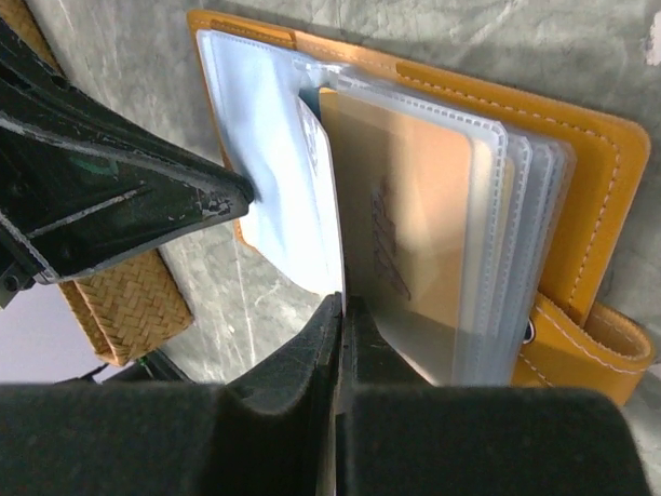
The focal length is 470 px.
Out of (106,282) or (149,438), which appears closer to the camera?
(149,438)

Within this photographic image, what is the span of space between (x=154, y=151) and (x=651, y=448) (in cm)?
18.1

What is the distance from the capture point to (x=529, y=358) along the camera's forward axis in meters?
0.108

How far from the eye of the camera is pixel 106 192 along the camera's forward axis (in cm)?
18.8

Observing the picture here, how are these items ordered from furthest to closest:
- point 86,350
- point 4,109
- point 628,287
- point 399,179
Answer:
point 86,350
point 4,109
point 399,179
point 628,287

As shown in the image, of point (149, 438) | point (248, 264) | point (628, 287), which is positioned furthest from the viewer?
point (248, 264)

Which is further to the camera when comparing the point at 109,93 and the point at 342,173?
the point at 109,93

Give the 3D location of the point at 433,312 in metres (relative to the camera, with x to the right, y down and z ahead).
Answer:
(0.027, 0.017, 0.119)

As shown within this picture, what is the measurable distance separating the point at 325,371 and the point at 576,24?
0.078 meters

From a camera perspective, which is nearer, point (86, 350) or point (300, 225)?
point (300, 225)

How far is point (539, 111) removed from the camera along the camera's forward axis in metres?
0.088

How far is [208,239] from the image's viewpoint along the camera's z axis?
28.3 centimetres

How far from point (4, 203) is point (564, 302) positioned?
188 mm

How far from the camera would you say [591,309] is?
3.92 inches

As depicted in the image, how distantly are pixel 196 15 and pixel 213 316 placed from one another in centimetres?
21.5

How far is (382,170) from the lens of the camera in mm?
118

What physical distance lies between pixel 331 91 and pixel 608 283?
0.084 metres

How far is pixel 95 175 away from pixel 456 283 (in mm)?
145

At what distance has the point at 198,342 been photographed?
416mm

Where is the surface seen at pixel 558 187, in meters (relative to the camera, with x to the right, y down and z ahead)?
(0.043, -0.011, 0.085)

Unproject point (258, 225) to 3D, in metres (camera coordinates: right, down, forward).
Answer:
(-0.030, -0.010, 0.204)

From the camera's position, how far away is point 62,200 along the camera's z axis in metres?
0.187

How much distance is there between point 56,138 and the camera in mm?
165
